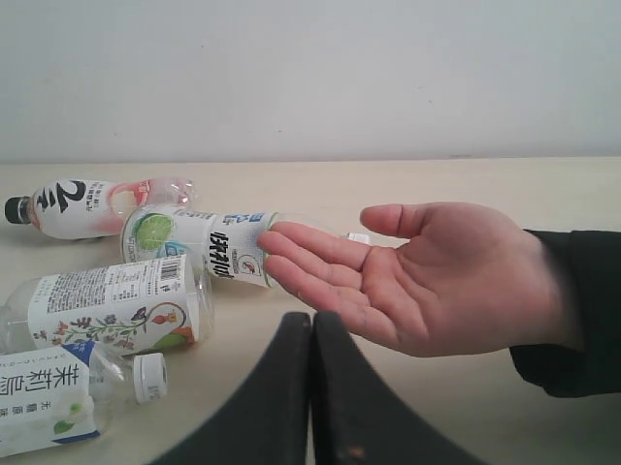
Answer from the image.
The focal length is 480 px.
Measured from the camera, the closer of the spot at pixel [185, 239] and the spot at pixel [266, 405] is the spot at pixel [266, 405].
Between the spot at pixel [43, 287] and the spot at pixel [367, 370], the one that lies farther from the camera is the spot at pixel [43, 287].
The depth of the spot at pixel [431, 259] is 238 millimetres.
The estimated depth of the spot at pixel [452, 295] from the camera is 229 millimetres.
